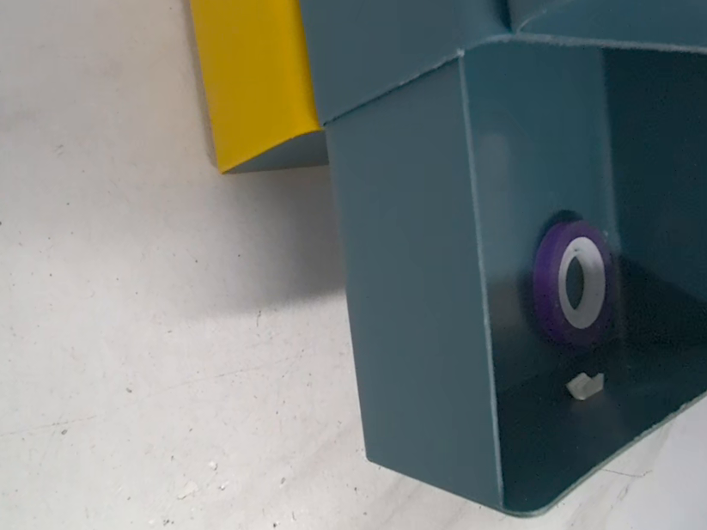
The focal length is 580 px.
**Say which is more distant from the camera: point 691,523 or point 64,131.**
Point 691,523

**What's the distance from my viewpoint to point 293,74?**
19.3 cm

**Camera-to-point 56,36 range?**
21.2 cm

**how much further back is point 311,472 compared to point 192,462**
4.1 cm

**Tell me how far into the scene point 339,384 sits, measured from the camera.**
29.3 cm

